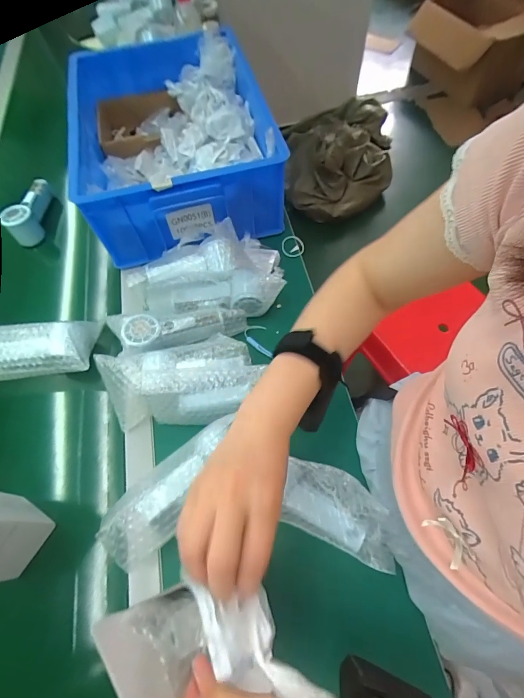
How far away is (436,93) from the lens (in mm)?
2257

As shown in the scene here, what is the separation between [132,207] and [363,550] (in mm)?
576

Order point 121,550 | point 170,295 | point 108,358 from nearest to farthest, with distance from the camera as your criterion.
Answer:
point 121,550
point 108,358
point 170,295

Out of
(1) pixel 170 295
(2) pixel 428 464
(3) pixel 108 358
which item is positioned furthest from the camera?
(1) pixel 170 295

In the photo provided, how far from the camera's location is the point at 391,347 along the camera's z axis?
0.789 m

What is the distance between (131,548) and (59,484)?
2.202 ft

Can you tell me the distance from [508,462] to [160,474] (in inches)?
14.53

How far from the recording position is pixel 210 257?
582 millimetres

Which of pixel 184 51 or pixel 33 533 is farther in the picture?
pixel 184 51

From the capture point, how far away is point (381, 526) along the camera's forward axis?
38.7cm

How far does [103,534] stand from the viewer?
15.23 inches

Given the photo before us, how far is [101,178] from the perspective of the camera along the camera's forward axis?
25.06 inches

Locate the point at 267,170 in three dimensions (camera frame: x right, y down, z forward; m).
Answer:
(0.009, -0.283, 0.564)

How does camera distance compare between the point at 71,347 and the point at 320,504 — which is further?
the point at 71,347

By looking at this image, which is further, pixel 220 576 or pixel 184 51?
pixel 184 51

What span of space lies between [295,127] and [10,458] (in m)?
1.888

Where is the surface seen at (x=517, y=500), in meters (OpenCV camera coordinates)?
(0.134, 0.079, 0.186)

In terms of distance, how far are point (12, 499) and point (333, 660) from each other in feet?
1.424

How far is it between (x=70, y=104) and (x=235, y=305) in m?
0.467

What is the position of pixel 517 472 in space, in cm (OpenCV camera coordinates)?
(13.3, 6.4, 18.5)

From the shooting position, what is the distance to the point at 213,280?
54.7 cm

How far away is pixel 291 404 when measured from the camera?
29.9cm

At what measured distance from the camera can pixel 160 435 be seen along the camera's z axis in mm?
522
